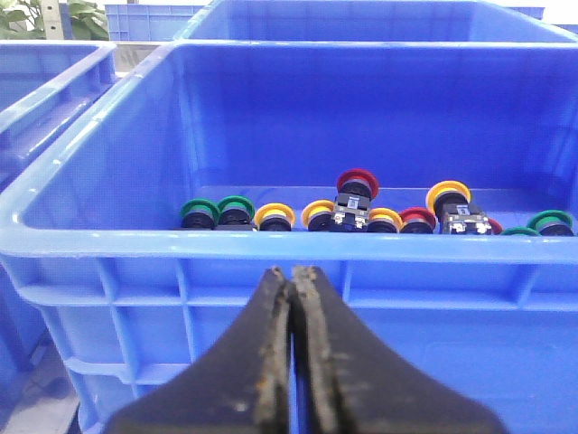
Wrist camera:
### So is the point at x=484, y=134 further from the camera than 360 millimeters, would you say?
Yes.

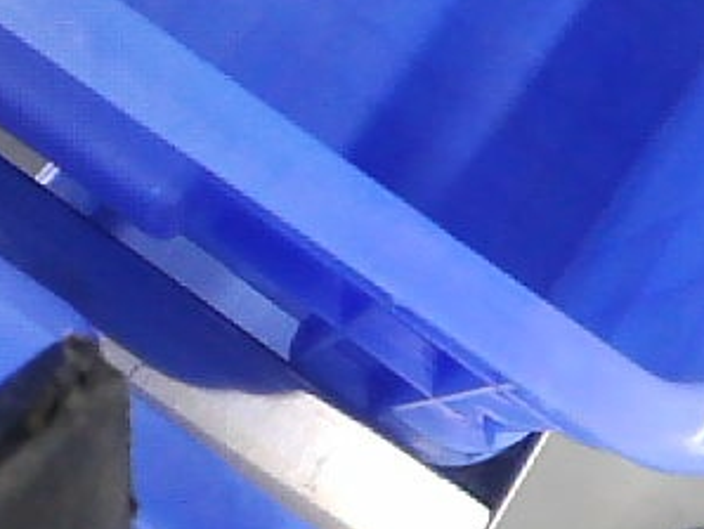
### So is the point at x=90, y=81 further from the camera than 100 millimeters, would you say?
Yes.

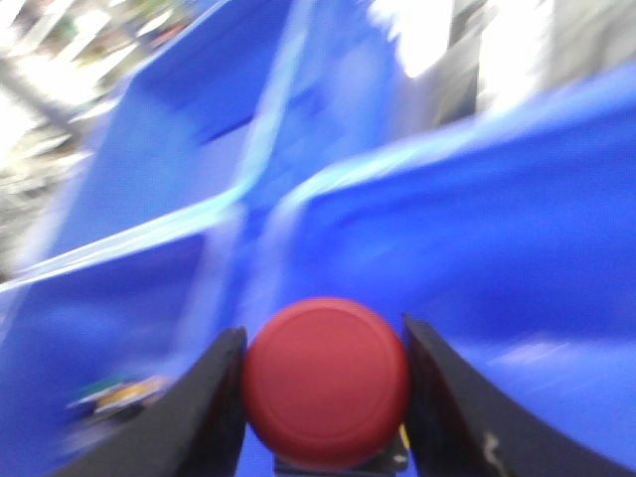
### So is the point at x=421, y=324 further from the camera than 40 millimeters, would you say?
Yes.

